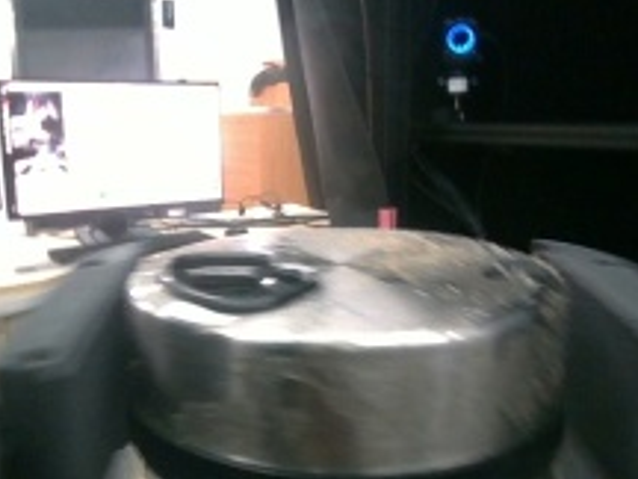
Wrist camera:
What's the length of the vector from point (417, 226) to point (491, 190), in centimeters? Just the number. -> 19
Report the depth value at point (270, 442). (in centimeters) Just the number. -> 7
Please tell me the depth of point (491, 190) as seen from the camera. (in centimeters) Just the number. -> 152
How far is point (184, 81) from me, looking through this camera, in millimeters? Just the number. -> 1888
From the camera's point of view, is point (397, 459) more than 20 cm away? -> No.
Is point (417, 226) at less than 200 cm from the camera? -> Yes.
